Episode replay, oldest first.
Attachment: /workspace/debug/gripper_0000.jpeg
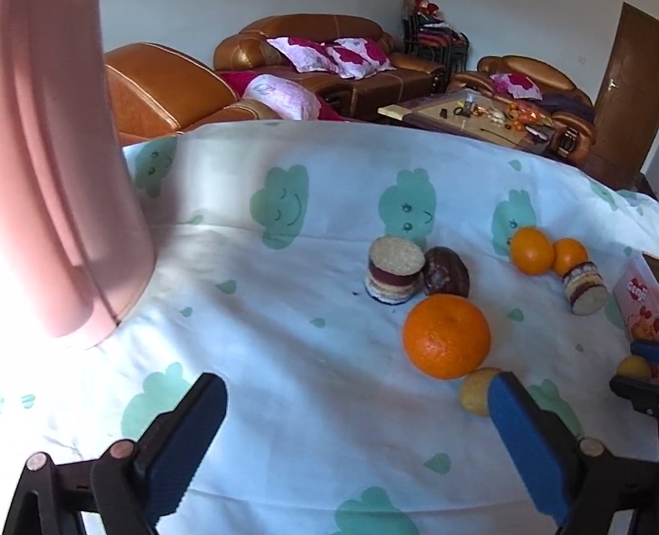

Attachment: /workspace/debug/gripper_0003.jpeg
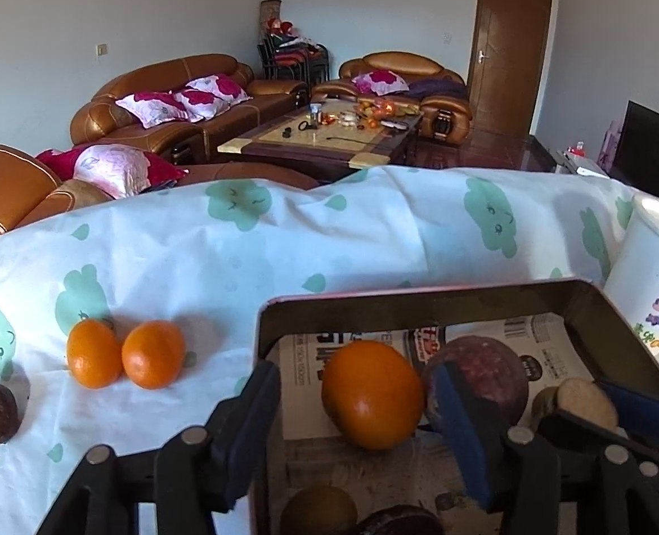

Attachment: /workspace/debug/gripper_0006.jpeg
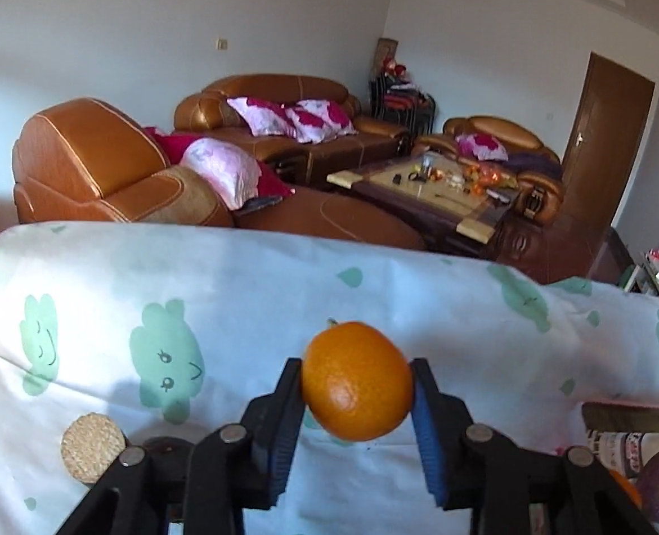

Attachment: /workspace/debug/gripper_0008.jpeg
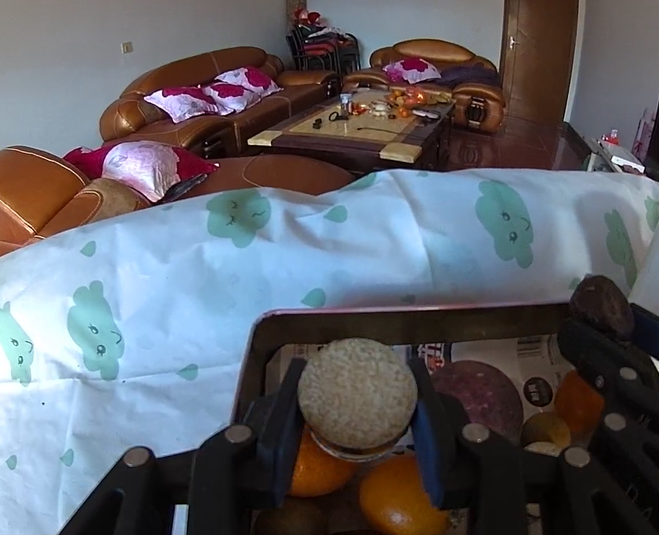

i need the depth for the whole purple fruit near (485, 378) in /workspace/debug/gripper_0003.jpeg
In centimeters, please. 12.0 cm
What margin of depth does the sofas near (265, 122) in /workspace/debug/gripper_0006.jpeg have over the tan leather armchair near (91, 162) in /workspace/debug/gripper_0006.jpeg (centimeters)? 130.7 cm
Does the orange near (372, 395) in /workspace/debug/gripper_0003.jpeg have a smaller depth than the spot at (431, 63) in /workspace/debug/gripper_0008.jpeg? Yes
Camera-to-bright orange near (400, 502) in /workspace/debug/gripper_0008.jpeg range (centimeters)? 9.9 cm
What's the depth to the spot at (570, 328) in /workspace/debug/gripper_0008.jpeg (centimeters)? 11.7 cm
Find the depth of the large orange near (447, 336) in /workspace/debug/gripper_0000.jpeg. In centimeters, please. 16.1 cm
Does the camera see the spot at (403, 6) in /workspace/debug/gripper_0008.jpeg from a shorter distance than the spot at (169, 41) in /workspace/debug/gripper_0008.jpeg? No
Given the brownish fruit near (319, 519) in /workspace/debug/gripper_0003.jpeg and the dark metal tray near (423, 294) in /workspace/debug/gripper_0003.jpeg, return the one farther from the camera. The dark metal tray
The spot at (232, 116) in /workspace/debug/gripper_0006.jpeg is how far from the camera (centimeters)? 212.2 cm
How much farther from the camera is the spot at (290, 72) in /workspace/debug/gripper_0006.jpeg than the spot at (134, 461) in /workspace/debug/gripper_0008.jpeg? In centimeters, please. 285.2 cm
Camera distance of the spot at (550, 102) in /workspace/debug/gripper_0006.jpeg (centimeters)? 310.4 cm
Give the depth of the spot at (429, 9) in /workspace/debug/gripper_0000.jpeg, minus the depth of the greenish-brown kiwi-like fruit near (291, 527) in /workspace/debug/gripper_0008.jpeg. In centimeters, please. 301.4 cm
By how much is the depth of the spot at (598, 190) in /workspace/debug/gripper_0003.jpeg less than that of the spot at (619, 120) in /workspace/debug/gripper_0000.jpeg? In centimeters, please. 246.1 cm
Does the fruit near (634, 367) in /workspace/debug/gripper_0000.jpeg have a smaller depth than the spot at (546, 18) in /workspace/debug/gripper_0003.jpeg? Yes
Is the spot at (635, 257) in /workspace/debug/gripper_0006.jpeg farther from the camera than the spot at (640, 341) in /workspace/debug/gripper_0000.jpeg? Yes
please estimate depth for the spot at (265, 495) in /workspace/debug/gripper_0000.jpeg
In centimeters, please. 12.4 cm
